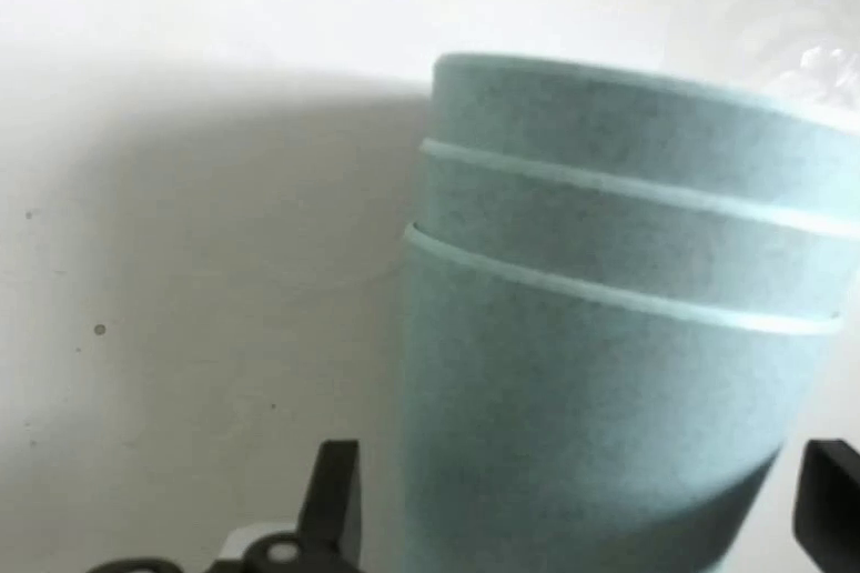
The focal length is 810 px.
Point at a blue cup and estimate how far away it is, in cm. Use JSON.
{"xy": [603, 398], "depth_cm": 12.4}
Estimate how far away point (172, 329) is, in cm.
19.6
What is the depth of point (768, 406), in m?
0.130
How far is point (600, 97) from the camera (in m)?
0.110
